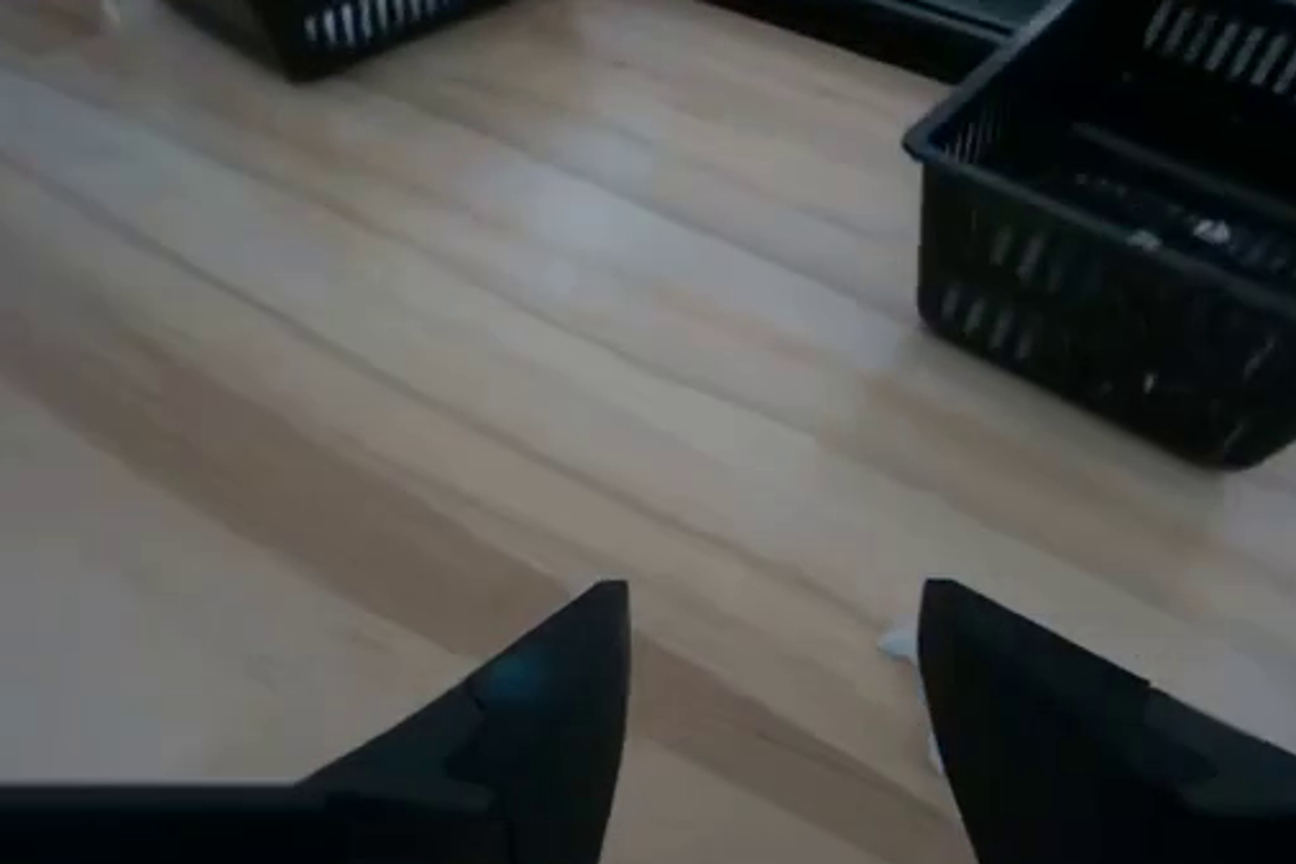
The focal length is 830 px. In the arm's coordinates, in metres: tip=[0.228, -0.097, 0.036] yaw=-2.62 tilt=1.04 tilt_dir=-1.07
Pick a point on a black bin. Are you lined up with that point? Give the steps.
Black bin: at (1212, 162)
Going straight down, the gripper lands at: (750, 741)
Gap right in the picture ≈ 0.159 m
Gap up in the picture ≈ 0.193 m
Picture right, in the arm's axes = (cos(yaw), sin(yaw)) = (cos(-2.62), sin(-2.62)) = (-0.867, -0.498)
Picture up, in the arm's axes = (-sin(yaw), cos(yaw)) = (0.498, -0.867)
Move = gap right × picture right + gap up × picture up = 0.159 × (-0.867, -0.498) + 0.193 × (0.498, -0.867) = (-0.042, -0.247) m
Target = tip + move = (0.228, -0.097) + (-0.042, -0.247) = (0.186, -0.344) m
Length of the move = √((-0.042)² + (-0.247)²) = 0.251 m
Lined up (within 0.02 m)? 0.251 ≥ 0.02, so no
